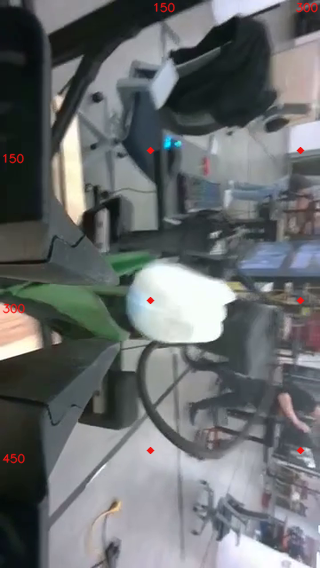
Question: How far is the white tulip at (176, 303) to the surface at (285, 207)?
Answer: 3.83 m.

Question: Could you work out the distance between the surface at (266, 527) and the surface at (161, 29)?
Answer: 6.53 m.

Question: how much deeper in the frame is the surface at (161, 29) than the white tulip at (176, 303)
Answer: 2.45 m.

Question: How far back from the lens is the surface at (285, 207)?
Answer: 3.51 m.

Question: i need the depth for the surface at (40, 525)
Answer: 0.04 m.

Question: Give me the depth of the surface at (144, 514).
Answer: 2.81 m.

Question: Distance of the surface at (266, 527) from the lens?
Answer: 4.41 m.

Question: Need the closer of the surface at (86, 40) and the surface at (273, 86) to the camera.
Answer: The surface at (86, 40).

